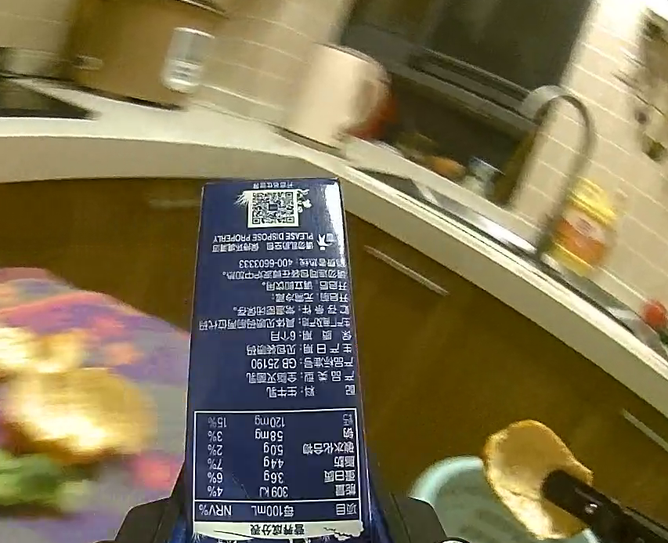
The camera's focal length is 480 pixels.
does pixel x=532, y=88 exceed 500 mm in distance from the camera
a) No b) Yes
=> b
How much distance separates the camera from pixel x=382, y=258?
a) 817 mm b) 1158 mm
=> a
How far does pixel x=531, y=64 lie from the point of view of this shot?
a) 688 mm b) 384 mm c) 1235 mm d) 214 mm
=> c
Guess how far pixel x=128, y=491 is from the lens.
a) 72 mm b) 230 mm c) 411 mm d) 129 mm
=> b
